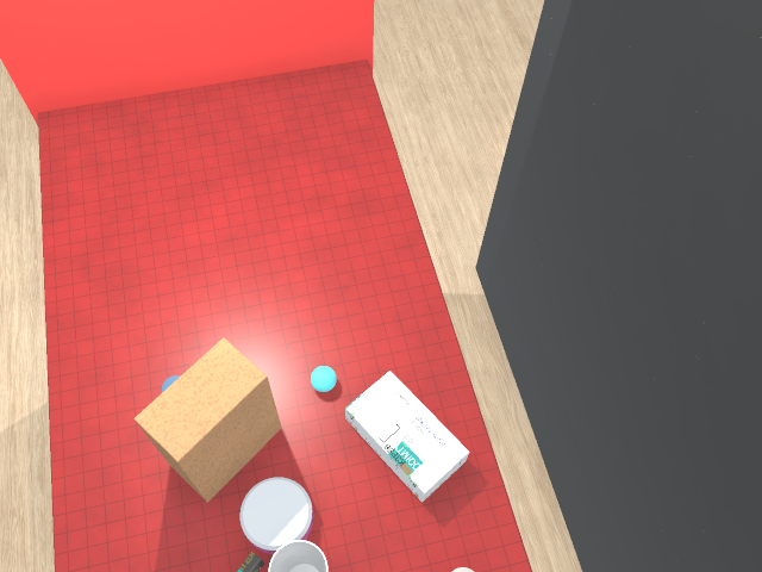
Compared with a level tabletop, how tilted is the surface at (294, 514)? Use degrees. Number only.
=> 0
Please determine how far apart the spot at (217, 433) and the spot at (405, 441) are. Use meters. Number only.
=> 0.237
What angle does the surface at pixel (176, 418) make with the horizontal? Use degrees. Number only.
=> 0
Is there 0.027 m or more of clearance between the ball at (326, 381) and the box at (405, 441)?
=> yes
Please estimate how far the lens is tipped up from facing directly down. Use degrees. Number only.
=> 29
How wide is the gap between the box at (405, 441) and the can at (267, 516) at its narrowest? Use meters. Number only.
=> 0.101
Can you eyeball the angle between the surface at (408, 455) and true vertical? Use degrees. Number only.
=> 90
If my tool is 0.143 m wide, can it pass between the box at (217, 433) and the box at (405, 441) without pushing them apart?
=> no
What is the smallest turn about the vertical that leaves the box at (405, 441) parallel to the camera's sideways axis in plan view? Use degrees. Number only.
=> 48
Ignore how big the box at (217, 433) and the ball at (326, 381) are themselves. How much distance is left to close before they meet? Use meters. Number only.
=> 0.063
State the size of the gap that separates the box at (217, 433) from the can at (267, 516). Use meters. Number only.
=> 0.036
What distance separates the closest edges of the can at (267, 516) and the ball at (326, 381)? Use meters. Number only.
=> 0.123
